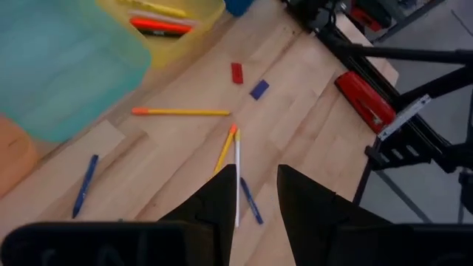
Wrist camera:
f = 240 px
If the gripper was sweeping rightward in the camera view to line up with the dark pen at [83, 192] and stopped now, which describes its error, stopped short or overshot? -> overshot
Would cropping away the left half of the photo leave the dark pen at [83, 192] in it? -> no
